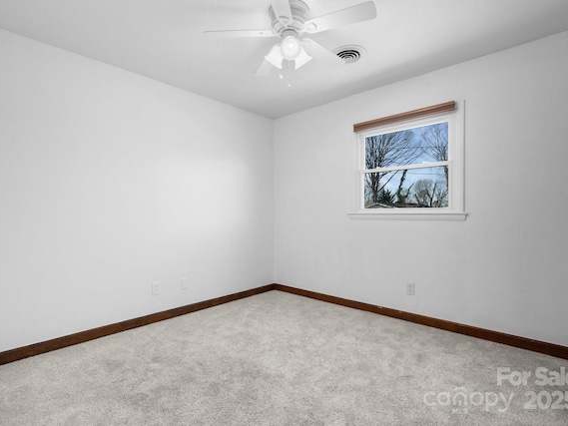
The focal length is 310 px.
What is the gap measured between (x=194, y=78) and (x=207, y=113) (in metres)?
0.56

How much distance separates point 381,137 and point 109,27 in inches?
108

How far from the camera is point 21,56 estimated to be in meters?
2.35

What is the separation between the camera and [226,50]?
2.58m

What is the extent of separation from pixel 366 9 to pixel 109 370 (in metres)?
2.79

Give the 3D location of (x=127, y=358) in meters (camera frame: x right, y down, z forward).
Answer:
(-1.17, 1.09, 2.31)

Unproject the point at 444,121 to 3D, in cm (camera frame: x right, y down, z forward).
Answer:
(154, -88, 300)

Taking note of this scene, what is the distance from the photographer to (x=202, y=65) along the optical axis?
2851 millimetres

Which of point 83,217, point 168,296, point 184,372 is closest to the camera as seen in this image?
point 184,372

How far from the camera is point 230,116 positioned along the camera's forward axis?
392cm

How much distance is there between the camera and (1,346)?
2.24m

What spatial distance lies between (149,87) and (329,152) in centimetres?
212

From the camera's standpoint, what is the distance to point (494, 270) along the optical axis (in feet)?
8.76

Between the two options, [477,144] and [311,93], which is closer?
[477,144]

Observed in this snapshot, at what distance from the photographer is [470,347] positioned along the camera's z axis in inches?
98.9

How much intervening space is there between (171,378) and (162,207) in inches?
68.4

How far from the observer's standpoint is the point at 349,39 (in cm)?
242

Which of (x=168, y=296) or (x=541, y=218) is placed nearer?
(x=541, y=218)

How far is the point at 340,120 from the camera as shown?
3733 mm

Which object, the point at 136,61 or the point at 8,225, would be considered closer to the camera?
the point at 8,225

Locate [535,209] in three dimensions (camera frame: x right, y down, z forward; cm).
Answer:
(199, -3, 248)

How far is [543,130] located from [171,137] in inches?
132

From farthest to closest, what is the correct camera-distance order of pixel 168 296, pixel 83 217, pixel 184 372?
pixel 168 296, pixel 83 217, pixel 184 372
